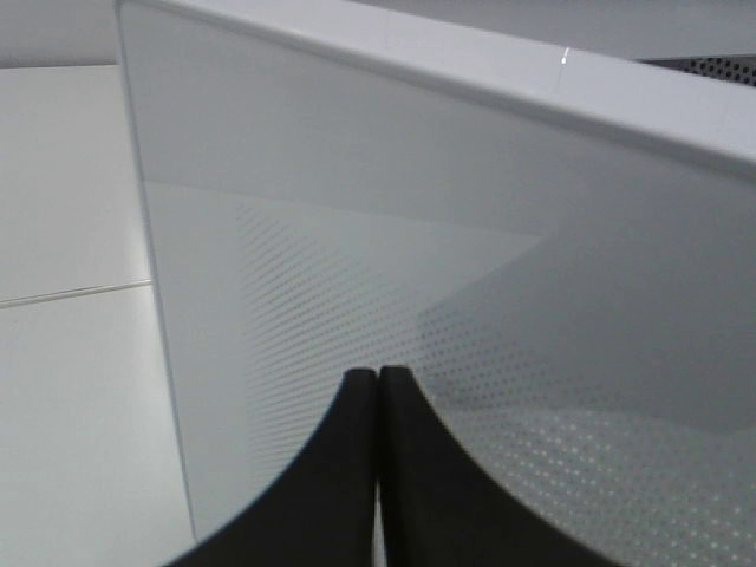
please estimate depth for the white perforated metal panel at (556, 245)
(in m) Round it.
0.09 meters
